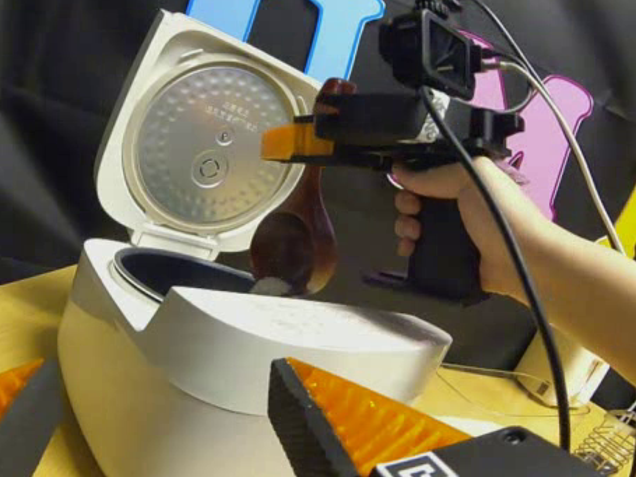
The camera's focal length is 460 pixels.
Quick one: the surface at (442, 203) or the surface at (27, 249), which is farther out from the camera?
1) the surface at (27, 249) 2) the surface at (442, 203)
1)
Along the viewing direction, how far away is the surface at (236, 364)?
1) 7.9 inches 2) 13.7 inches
1)
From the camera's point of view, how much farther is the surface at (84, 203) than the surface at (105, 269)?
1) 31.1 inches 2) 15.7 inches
2)
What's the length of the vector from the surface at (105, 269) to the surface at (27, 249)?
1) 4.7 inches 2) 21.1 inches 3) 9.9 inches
2)
